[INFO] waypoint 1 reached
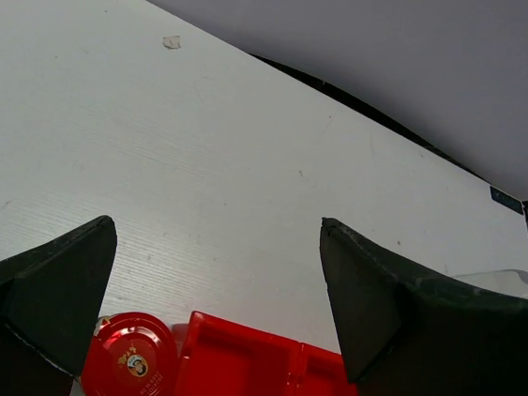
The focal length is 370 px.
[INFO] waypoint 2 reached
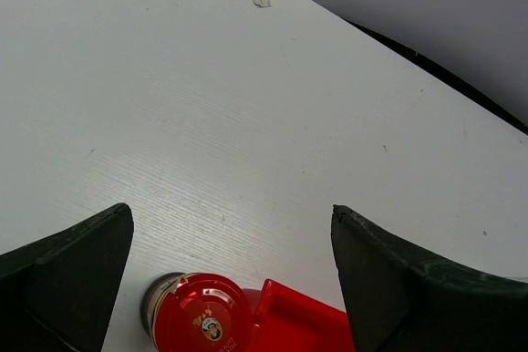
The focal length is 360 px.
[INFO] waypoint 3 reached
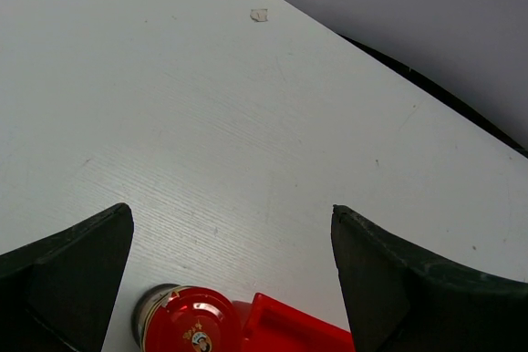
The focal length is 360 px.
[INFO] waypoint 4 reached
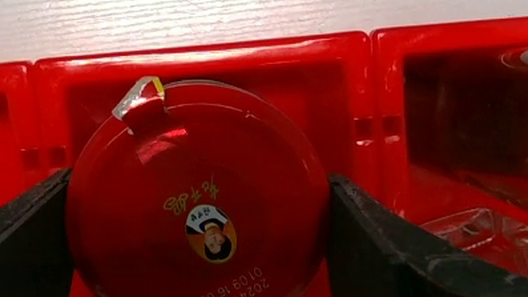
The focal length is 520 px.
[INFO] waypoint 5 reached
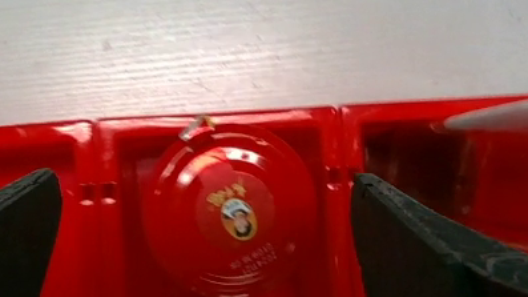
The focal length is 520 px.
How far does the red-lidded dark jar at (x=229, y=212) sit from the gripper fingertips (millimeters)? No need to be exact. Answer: 44 mm
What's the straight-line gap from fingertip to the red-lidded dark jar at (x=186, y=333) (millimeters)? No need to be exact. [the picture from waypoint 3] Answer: 125 mm
